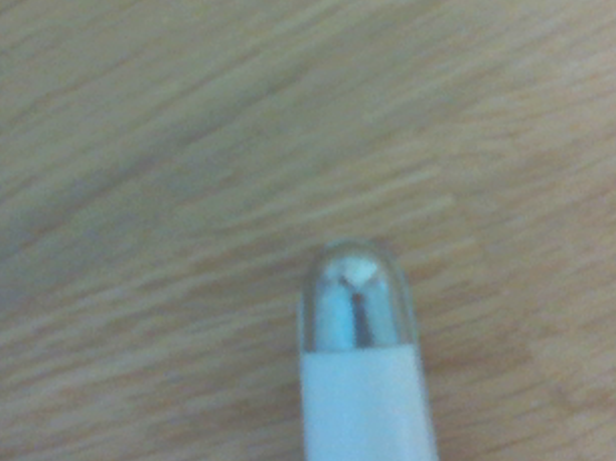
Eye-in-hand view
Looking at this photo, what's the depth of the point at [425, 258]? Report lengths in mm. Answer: 158 millimeters
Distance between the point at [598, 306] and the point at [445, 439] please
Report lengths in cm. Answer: 2.5 centimeters
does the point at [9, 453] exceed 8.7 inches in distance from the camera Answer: no
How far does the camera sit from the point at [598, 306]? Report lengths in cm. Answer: 15.7 centimeters
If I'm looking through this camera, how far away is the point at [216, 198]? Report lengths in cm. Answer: 15.8 centimeters
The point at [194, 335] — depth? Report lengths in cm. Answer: 15.8 centimeters
